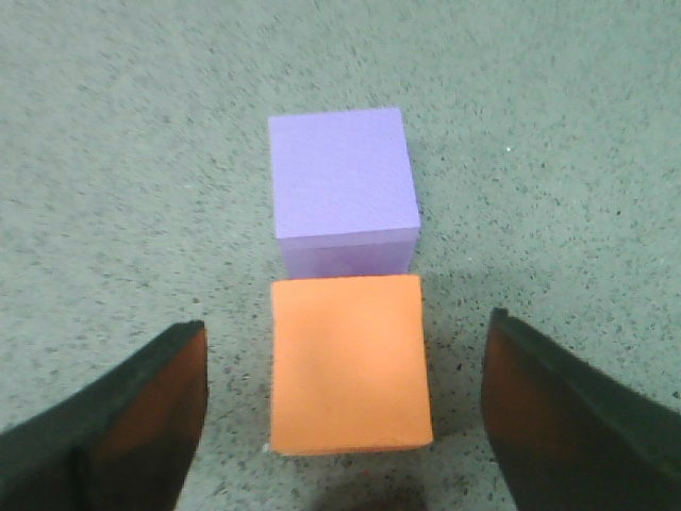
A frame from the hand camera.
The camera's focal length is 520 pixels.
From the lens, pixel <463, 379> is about 25 centimetres away.
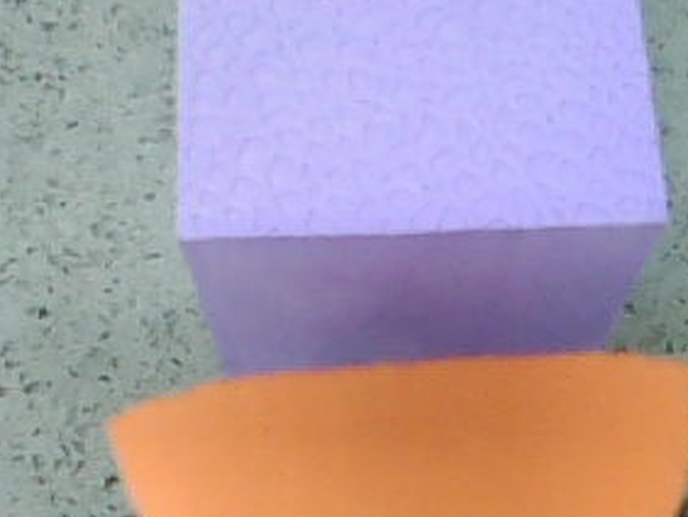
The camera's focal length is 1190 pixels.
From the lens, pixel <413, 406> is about 11 centimetres away.
